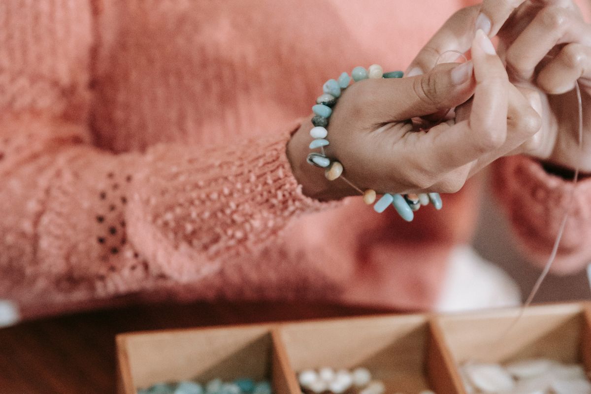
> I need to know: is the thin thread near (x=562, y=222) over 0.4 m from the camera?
Yes
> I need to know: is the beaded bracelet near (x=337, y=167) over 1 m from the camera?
No
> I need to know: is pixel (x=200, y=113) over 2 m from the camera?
No
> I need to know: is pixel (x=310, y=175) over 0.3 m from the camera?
Yes
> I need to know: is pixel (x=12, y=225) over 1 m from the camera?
No
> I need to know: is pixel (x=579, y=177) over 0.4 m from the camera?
Yes
